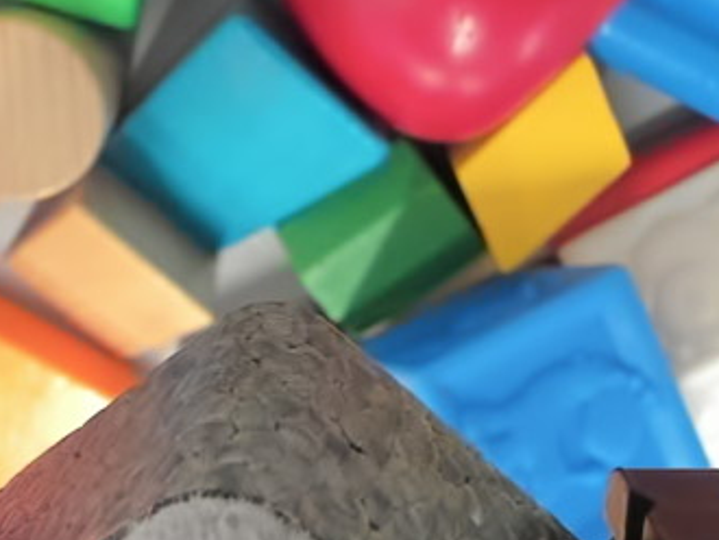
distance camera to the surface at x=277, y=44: 22.9 centimeters
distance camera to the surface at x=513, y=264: 26.6 centimeters
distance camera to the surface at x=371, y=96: 23.2 centimeters
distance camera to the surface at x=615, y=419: 24.0 centimeters
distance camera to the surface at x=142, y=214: 28.0 centimeters
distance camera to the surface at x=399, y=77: 22.2 centimeters
